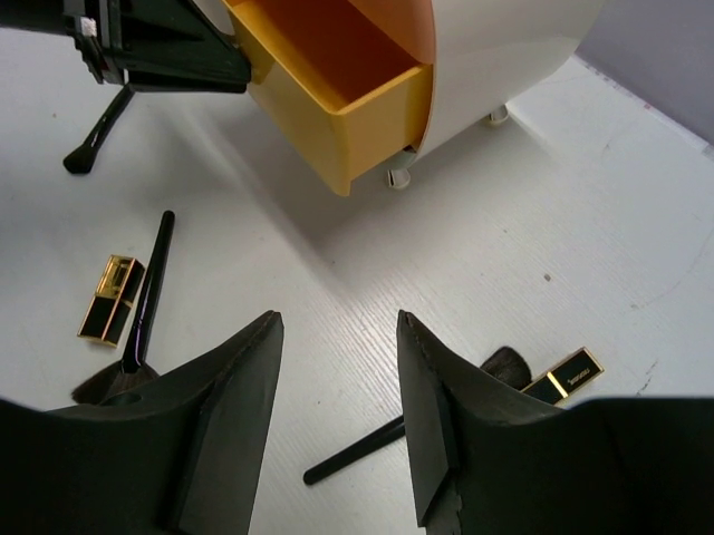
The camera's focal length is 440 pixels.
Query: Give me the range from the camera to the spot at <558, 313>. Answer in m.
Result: Estimated at 0.37 metres.
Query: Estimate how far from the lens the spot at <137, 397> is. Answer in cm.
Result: Looks like 8 centimetres.
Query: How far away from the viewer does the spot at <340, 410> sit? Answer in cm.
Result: I'd estimate 34 centimetres.
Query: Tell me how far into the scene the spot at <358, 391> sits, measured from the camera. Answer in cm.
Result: 35 centimetres or so.
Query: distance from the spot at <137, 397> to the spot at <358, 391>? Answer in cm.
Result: Close to 28 centimetres.
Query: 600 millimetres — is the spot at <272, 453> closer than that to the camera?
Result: Yes.
